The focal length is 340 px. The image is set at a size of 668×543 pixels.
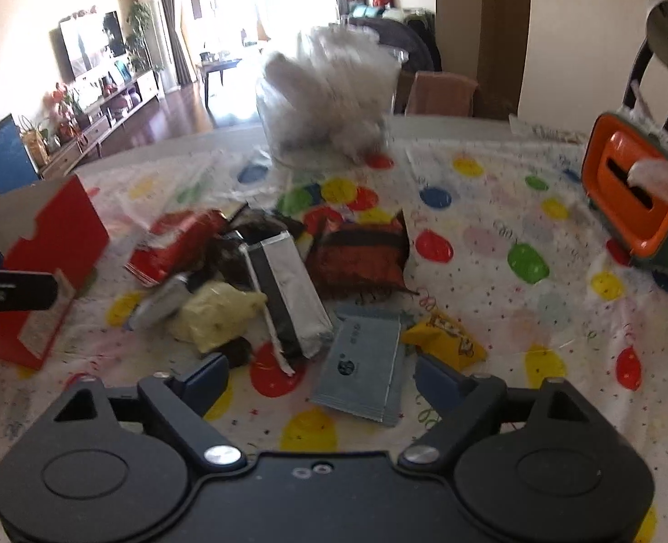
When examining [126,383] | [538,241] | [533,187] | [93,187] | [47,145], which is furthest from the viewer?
[47,145]

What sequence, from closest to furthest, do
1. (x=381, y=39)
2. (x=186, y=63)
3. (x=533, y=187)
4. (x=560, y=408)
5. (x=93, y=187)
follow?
(x=560, y=408), (x=533, y=187), (x=93, y=187), (x=381, y=39), (x=186, y=63)

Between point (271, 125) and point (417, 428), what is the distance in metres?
0.43

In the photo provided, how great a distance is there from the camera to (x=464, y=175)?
0.43 m

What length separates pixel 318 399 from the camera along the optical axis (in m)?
0.22

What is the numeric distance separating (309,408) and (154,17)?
193.32 inches

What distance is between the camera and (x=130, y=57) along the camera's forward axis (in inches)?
121.30

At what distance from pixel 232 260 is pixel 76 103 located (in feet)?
11.23

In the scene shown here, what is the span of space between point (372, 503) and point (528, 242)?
0.36 m

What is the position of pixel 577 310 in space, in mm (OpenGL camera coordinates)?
(231, -35, -259)

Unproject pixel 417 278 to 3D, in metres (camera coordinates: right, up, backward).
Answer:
(0.076, -0.006, -0.303)

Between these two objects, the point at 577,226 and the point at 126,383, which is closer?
the point at 126,383

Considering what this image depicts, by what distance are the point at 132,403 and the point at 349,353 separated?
0.17 m

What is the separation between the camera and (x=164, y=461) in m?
0.05

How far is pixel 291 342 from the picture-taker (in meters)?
0.24

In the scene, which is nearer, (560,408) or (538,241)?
(560,408)

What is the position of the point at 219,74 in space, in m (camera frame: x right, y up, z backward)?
(-1.198, 2.105, -3.010)

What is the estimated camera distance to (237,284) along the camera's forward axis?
1.007ft

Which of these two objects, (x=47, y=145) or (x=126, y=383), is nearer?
(x=126, y=383)

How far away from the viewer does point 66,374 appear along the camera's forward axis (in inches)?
9.42

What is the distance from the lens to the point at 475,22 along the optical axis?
149.4 centimetres

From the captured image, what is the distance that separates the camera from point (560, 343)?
0.24 meters

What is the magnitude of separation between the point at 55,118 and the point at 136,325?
129.88 inches
